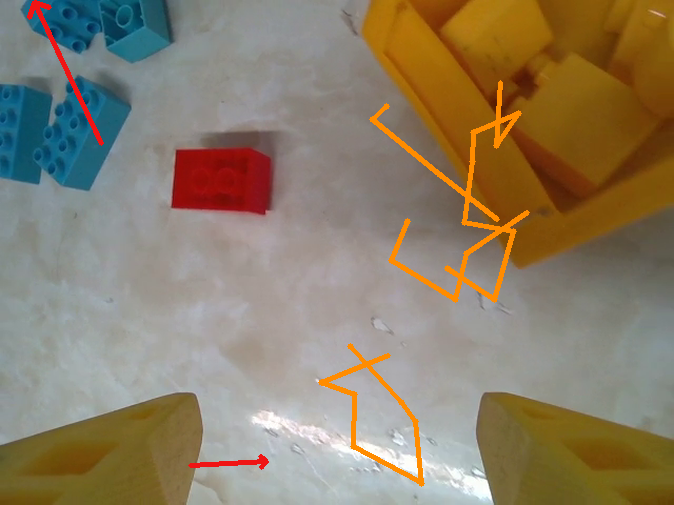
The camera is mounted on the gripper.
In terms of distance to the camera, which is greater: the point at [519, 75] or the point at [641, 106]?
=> the point at [519, 75]
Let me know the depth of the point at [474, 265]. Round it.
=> 7 inches
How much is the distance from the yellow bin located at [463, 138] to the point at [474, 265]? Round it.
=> 2 inches
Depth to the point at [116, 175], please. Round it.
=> 10 inches
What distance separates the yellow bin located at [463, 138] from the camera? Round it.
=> 6 inches
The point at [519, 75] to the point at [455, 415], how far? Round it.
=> 6 inches
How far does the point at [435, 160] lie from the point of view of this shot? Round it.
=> 8 inches
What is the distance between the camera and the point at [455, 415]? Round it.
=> 7 inches
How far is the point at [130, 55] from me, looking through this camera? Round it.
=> 10 inches
